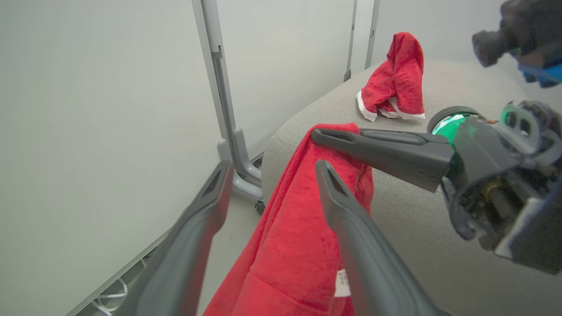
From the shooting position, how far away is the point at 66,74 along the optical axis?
0.338m

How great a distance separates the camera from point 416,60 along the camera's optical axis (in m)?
0.397

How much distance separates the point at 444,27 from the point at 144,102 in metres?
1.368

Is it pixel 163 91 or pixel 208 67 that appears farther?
pixel 208 67

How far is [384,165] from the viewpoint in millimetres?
132

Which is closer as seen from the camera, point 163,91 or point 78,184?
point 78,184

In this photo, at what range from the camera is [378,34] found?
1.317 meters

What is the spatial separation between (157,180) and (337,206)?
560 millimetres

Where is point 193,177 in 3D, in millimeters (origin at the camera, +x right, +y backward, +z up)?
(-251, -620, -73)

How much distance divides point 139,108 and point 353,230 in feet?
1.684

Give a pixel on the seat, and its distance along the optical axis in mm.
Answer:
(439,228), 304 mm

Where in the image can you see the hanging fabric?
(298, 228)

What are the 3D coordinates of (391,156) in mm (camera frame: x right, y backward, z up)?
(66, -127, -3)

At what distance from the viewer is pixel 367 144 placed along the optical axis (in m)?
0.132

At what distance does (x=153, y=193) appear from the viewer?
0.527 meters

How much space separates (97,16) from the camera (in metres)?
0.350

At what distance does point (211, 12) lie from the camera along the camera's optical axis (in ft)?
1.753

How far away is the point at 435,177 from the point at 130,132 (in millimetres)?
523

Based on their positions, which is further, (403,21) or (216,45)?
(403,21)
